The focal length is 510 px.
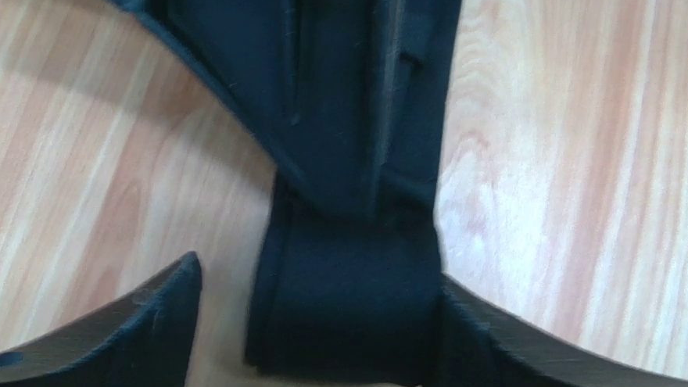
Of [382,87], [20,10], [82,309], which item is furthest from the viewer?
[20,10]

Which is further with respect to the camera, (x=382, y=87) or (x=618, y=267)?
(x=618, y=267)

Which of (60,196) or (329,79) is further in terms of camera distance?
(60,196)

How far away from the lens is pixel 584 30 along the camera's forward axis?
17.9cm

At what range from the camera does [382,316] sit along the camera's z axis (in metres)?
0.11

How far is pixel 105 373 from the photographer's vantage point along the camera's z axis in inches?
3.00

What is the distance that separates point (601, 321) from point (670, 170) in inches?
2.15

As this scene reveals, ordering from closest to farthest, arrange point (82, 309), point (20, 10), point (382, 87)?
point (382, 87)
point (82, 309)
point (20, 10)

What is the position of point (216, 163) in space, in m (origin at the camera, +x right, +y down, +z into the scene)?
(-0.041, -0.010, 0.159)

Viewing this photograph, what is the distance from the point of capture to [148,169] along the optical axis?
157 mm

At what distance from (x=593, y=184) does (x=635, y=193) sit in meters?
0.01

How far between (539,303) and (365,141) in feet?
0.25

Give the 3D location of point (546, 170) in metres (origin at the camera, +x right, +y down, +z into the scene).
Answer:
(0.064, -0.007, 0.166)

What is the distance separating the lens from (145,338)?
9.5 centimetres

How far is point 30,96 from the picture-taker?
15.9cm

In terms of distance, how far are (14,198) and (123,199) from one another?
35mm

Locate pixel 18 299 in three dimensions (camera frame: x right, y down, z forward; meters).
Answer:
(-0.098, 0.032, 0.145)

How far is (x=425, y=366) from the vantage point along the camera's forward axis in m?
0.12

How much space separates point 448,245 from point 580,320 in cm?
4.5

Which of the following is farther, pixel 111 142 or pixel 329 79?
pixel 111 142

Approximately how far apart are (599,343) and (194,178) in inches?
5.22

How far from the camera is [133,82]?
0.16 metres

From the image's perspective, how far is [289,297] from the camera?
0.11m
